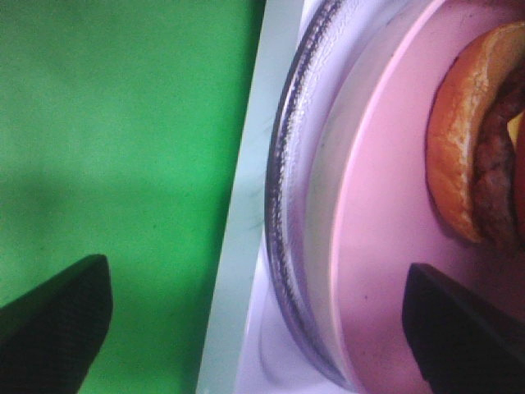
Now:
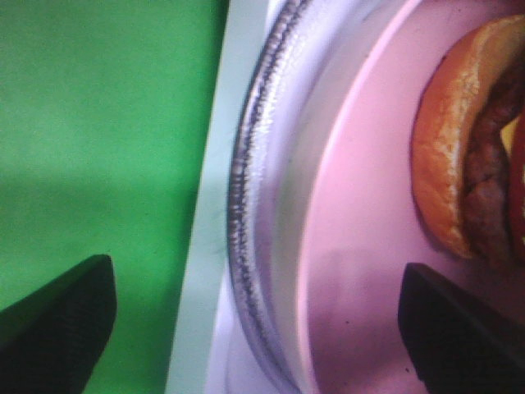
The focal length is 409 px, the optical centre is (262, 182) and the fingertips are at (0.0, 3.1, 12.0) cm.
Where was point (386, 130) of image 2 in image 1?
[404, 123]
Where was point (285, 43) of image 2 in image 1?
[317, 44]
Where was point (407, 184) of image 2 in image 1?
[422, 173]
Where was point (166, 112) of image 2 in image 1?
[206, 106]
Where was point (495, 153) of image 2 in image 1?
[503, 144]
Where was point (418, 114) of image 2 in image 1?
[433, 109]
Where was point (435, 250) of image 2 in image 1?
[447, 237]
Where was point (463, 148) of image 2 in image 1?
[473, 140]
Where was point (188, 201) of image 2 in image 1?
[224, 196]
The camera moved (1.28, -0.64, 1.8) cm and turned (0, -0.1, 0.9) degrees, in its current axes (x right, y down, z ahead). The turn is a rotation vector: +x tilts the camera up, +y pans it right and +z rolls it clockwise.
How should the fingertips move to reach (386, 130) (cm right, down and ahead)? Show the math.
In image 1: (404, 123)
Lens distortion: small, but the parallax is too slight for a reliable depth
Depth ≈ 16.3 cm
Right of the camera = (x − centre x) × depth ÷ focal length = (386 − 262) × 16.3 ÷ 409 = 4.9 cm
Down from the camera = (y − centre y) × depth ÷ focal length = (130 − 182) × 16.3 ÷ 409 = -2.1 cm
From the fingertips = (right, down, depth) − fingertips = (4.9, -2.1, 16.3) − (0.0, 3.1, 12.0) = (4.9, -5.2, 4.3) cm
Between the fingers? no
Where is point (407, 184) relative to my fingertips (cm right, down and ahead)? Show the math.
In image 1: (422, 173)
Lens distortion: small, but the parallax is too slight for a reliable depth
Depth ≈ 17.5 cm
Right of the camera = (x − centre x) × depth ÷ focal length = (407 − 262) × 17.5 ÷ 409 = 6.2 cm
Down from the camera = (y − centre y) × depth ÷ focal length = (184 − 182) × 17.5 ÷ 409 = 0.1 cm
From the fingertips = (right, down, depth) − fingertips = (6.2, 0.1, 17.5) − (0.0, 3.1, 12.0) = (6.2, -3.0, 5.5) cm
Between the fingers? no
